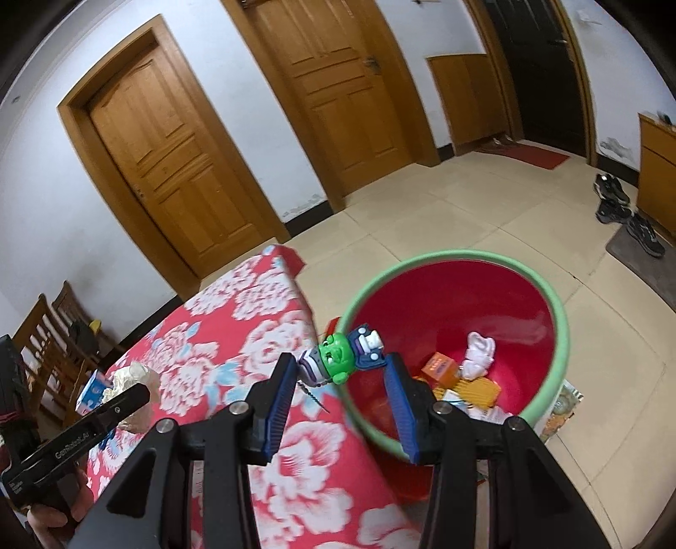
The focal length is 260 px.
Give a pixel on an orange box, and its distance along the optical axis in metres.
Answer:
(439, 365), 0.400 metres

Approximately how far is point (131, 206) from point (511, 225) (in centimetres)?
239.2

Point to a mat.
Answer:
[646,257]

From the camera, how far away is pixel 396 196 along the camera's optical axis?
5.398 feet

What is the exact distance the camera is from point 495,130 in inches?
66.64

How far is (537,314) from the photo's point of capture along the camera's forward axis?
215 millimetres

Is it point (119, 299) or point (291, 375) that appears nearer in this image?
point (291, 375)

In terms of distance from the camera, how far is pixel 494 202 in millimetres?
1192

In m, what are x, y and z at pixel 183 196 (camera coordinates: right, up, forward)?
(-1.153, 0.726, 1.587)

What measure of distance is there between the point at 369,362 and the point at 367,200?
1.800 m

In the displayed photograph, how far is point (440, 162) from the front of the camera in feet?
5.930

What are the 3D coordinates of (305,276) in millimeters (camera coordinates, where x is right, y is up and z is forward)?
(-179, 90, 1402)

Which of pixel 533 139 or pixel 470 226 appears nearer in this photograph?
pixel 470 226

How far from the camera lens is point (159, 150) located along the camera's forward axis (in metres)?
1.322

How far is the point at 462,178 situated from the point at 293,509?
74.25 inches

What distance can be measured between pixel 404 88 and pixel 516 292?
1921 mm

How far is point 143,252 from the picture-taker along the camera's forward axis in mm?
1462

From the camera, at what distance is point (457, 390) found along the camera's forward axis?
391 millimetres

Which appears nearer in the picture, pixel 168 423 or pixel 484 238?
pixel 168 423
